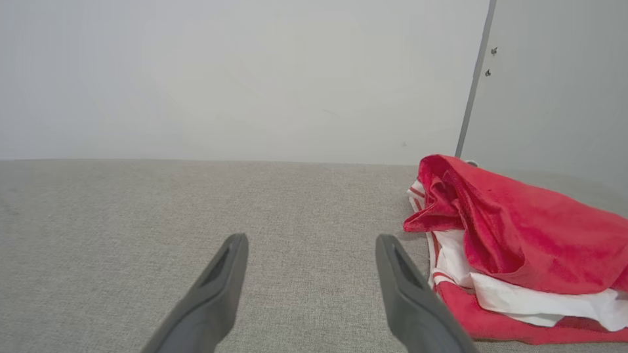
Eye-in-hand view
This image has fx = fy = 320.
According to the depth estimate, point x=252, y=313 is 226 millimetres from the camera.
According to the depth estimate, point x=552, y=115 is 614 millimetres from the camera.
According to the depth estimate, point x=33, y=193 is 394 millimetres from the camera.
